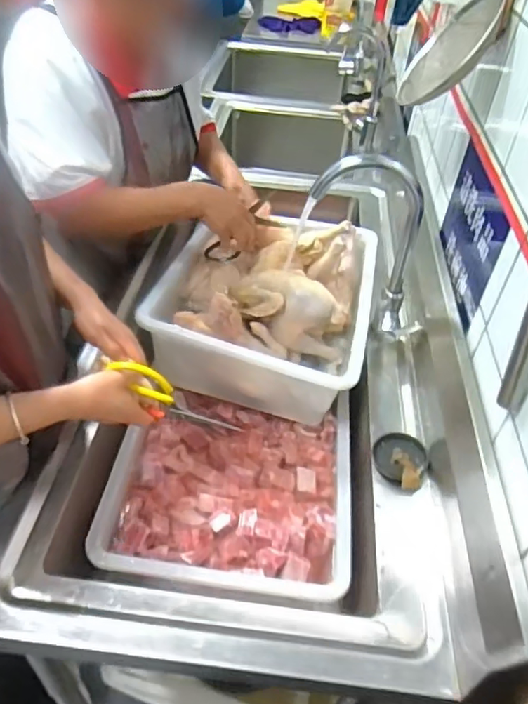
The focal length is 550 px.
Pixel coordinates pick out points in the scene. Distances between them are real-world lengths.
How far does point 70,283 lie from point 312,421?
0.440m

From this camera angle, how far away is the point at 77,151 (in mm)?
868

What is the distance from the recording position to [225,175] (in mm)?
1093

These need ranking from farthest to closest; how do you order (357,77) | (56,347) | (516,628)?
(357,77) → (56,347) → (516,628)

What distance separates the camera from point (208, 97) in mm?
1740

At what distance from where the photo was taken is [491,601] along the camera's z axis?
1.778 ft

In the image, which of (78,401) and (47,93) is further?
(47,93)

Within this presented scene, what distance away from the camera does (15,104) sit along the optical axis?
87.1 centimetres

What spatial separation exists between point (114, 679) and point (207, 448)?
2.069 ft

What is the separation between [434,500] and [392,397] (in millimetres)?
194

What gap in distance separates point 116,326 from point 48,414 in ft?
0.619

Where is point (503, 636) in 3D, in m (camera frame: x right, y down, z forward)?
(0.224, 0.266, 0.514)

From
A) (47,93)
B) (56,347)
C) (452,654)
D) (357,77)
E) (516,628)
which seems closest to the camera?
(516,628)

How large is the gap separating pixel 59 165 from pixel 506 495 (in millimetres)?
782

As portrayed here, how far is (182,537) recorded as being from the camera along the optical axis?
0.805 meters

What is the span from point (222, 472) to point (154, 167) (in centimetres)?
56.0

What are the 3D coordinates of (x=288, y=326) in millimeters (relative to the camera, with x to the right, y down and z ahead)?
(40, -43, 908)

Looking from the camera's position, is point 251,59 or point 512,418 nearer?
point 512,418

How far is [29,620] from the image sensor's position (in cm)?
61.0

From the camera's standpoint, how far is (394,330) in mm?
915

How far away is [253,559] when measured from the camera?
2.632 ft

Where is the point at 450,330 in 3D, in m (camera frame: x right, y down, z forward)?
(0.275, -0.032, 0.819)

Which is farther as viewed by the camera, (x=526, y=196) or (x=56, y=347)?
(x=56, y=347)
